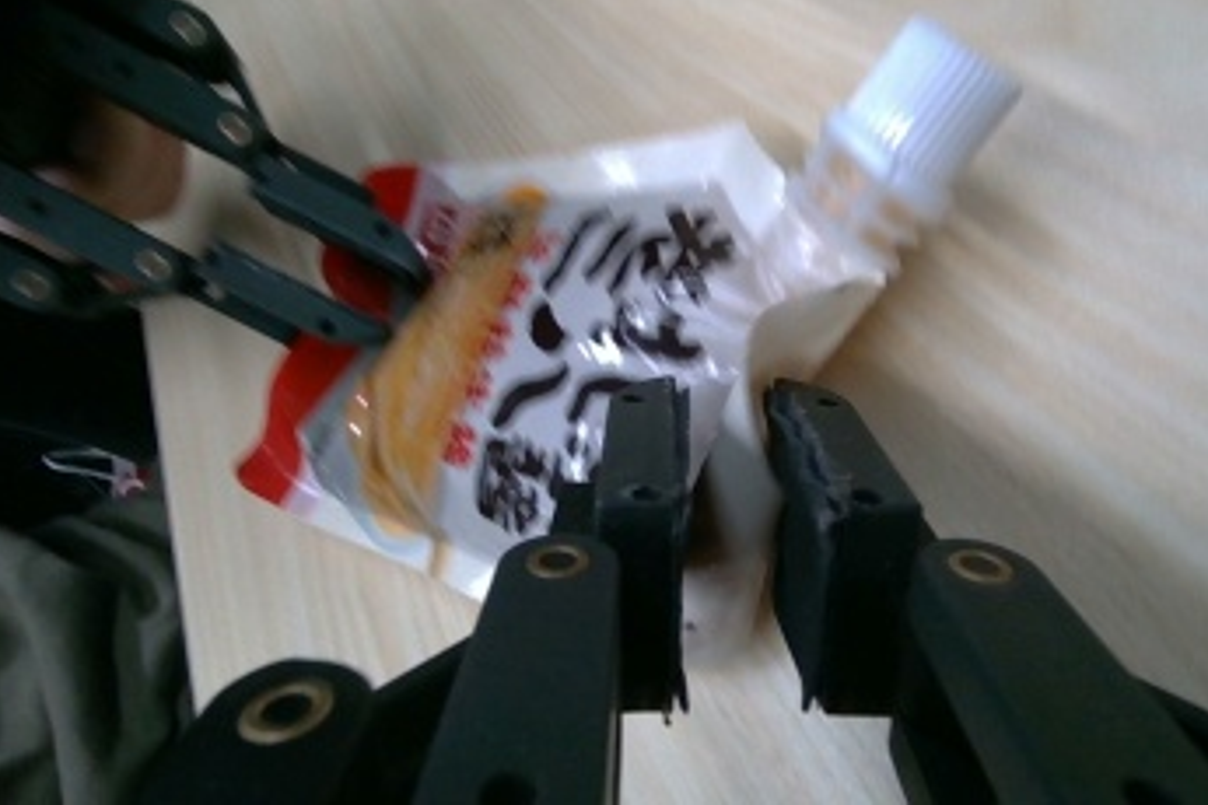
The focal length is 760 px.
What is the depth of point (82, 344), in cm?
49.2
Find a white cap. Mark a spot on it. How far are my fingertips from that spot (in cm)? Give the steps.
Where the fingertips would meet: at (706, 429), depth: about 11.2 cm
White cap: at (929, 106), depth: about 9.9 cm
Forward = object depth - fingertip depth = 9.9 - 11.2 = -1.3 cm
Right of the fingertips: about 2.8 cm
Down from the fingertips: about -4.3 cm
Straight-line distance = sqrt(forward^2 + right^2 + down^2) = sqrt((-1.3)^2 + 2.8^2 + (-4.3)^2) = 5.3 cm
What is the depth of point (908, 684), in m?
0.07
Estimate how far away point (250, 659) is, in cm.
18.6
